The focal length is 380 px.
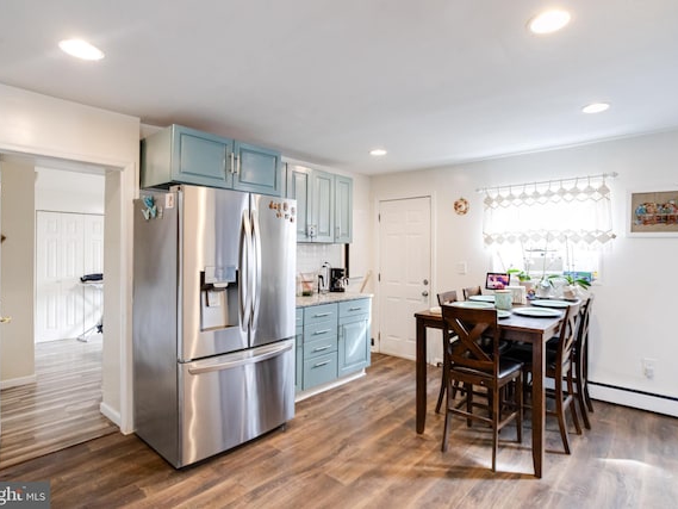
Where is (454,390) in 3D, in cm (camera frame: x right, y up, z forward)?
(96, -112, 313)

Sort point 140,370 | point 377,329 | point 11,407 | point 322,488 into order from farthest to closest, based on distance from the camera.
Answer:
1. point 377,329
2. point 11,407
3. point 140,370
4. point 322,488

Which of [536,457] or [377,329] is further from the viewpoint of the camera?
[377,329]

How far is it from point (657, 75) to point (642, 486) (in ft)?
7.74

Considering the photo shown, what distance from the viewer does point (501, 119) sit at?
2883mm

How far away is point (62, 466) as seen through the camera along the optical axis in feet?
8.05

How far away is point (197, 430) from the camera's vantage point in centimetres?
243

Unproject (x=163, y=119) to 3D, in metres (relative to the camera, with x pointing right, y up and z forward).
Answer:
(-1.34, 1.03, 2.97)

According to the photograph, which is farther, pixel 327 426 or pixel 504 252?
pixel 504 252

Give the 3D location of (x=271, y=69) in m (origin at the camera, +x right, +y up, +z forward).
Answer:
(-0.38, 1.03, 2.15)

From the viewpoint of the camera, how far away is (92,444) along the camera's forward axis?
2.74 meters

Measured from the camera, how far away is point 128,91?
8.01ft

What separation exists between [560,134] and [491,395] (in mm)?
2243

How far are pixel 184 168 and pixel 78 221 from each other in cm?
475

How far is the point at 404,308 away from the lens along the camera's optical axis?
4.87m

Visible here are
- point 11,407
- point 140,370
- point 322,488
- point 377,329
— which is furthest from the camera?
point 377,329

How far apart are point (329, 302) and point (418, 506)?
6.33 ft

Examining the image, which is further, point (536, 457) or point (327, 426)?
point (327, 426)

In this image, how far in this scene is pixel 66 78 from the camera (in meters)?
2.27

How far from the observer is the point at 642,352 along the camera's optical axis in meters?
3.23

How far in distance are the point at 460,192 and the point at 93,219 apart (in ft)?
19.3

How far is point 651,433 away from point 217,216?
3525 mm

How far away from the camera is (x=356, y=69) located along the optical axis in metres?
2.12
